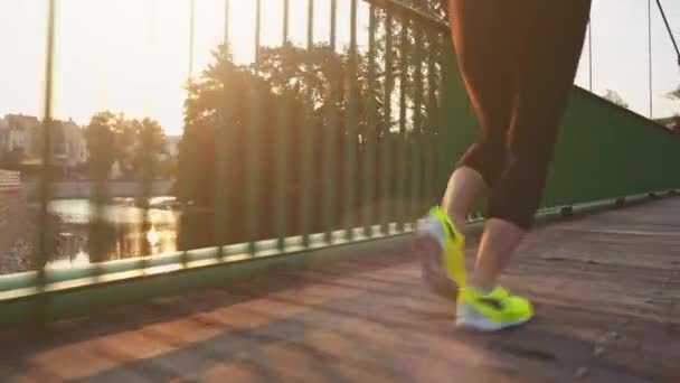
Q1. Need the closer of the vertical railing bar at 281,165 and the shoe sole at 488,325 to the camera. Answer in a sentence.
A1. Looking at the vertical railing bar at 281,165 and the shoe sole at 488,325, what sits nearer the lens is the shoe sole.

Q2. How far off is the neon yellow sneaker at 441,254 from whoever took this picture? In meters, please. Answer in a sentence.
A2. The camera is separated from the neon yellow sneaker at 441,254 by 2.10 m.

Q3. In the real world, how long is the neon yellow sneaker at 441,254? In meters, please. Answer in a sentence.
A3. The longest measurement of the neon yellow sneaker at 441,254 is around 0.26 m.

